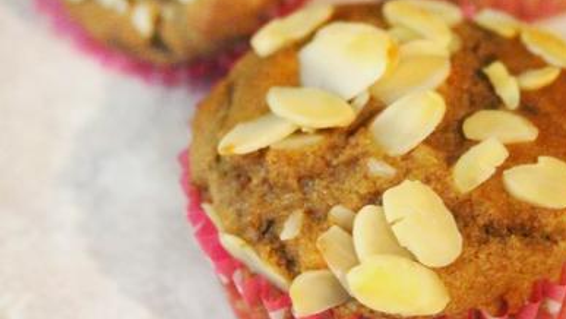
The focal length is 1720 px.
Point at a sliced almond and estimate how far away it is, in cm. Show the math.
Position in the image: (398, 287)
Edges: (348, 275), (448, 297)
Span in pixels = sqrt((448 - 348)**2 + (297 - 275)**2) = 102 px
Physical span ~ 1.6 cm
Distance from the camera = focal length * physical span / span in pixels = 1720 * 1.6 / 102 = 27.0 cm
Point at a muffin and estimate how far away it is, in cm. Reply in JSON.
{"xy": [410, 195], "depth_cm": 27.0}
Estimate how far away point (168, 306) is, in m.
0.313
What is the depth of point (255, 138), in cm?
28.4
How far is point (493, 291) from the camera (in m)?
0.269
